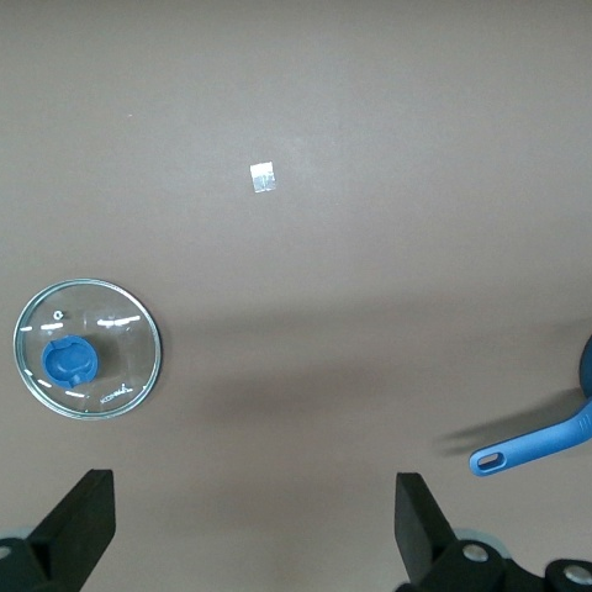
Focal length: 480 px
Is the gripper currently to the right of the blue knob, so that it must move left?
Answer:
Yes.
